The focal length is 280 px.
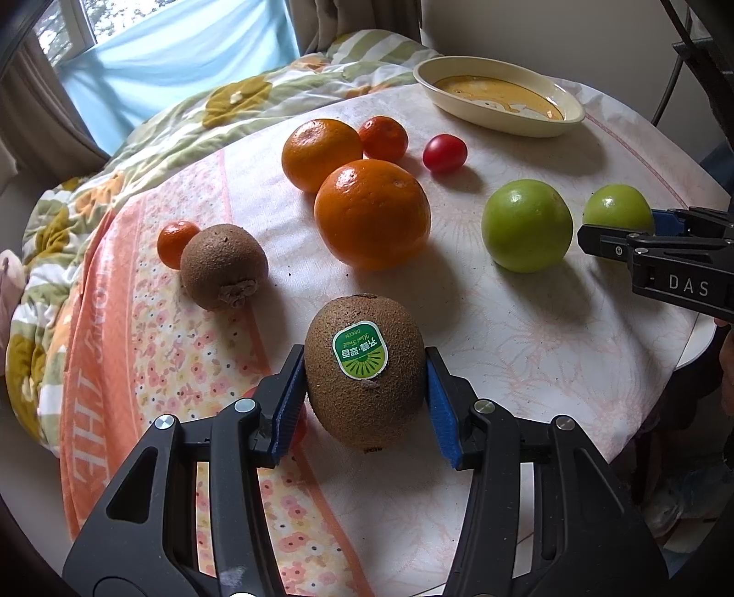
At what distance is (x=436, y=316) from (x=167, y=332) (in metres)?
0.17

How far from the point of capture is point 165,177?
56.4cm

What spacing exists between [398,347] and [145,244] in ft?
0.81

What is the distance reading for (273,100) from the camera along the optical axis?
0.64 meters

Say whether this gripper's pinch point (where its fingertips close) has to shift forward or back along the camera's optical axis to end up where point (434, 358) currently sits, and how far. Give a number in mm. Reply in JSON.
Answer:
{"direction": "back", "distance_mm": 29}

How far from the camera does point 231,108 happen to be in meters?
0.68

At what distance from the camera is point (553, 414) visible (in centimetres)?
10.4

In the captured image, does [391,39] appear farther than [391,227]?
Yes

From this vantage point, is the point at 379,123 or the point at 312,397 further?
the point at 379,123

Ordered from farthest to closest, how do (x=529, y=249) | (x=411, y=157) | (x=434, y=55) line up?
(x=434, y=55) > (x=411, y=157) > (x=529, y=249)

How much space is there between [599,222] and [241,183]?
0.27m

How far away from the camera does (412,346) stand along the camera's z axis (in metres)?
0.10

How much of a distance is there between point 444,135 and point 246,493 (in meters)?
0.22

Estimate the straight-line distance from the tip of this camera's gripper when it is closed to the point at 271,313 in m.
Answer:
0.06

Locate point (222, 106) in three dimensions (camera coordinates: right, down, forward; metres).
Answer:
(-0.458, -0.556, 0.687)

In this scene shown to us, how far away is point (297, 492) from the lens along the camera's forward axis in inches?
4.01

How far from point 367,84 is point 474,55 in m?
0.62

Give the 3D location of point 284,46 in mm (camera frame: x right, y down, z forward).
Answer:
(-398, -1143, 972)

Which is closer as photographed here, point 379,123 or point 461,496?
point 461,496

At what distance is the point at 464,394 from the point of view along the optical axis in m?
0.08

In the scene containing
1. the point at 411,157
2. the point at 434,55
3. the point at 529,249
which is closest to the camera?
the point at 529,249

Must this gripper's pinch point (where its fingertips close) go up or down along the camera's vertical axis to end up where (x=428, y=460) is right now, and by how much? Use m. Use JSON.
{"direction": "down", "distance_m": 0.045}

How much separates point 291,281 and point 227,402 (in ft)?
0.26

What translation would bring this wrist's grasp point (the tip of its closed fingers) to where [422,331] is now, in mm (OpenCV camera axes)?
(28, -10, 7)

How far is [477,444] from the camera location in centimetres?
6.4

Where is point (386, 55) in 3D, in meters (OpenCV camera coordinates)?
(0.076, -0.822, 0.783)

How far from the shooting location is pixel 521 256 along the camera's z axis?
0.13 metres
